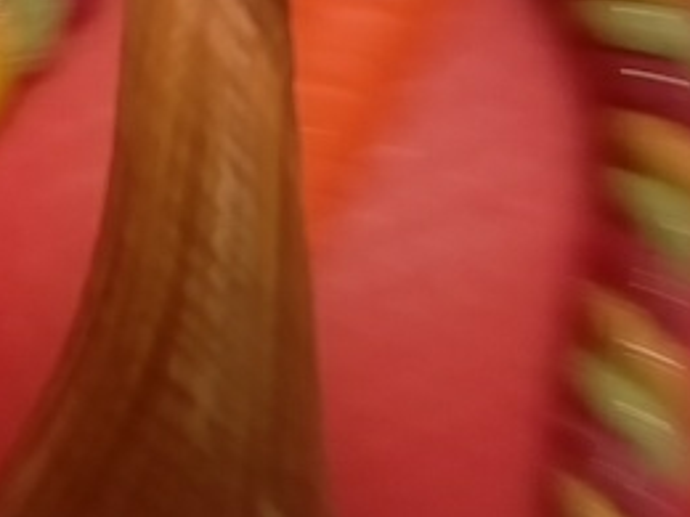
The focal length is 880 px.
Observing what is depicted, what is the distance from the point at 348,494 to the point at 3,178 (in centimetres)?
7.8

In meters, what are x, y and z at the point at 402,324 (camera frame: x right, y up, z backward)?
(0.010, -0.011, -0.150)

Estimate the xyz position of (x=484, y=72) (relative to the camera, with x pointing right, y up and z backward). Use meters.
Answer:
(0.022, 0.029, -0.152)

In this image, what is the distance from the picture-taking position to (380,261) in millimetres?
149

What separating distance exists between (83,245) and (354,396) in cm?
5.2

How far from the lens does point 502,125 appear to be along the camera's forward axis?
0.500 feet

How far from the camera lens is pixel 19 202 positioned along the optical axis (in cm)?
13.8

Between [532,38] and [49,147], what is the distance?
79mm

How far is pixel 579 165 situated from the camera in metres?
0.155

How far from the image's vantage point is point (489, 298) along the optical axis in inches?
6.02

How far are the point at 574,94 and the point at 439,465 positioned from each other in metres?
0.064

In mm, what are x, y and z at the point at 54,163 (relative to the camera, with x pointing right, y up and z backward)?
(-46, 16, -139)

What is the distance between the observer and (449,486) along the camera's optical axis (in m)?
0.153

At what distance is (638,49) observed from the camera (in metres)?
0.146

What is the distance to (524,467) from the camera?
15.5 centimetres

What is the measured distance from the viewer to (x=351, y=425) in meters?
0.149
